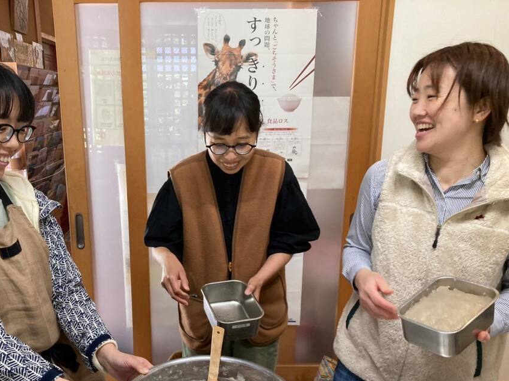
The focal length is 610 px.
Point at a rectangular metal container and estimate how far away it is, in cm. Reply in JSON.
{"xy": [452, 337], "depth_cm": 112.8}
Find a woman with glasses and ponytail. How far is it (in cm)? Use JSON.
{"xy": [229, 224], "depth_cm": 170.4}
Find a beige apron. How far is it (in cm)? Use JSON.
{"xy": [17, 298], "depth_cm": 131.1}
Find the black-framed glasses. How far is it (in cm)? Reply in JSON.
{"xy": [8, 130], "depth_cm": 125.7}
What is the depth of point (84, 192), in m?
2.201
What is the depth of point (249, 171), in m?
1.670
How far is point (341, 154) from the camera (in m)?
2.195
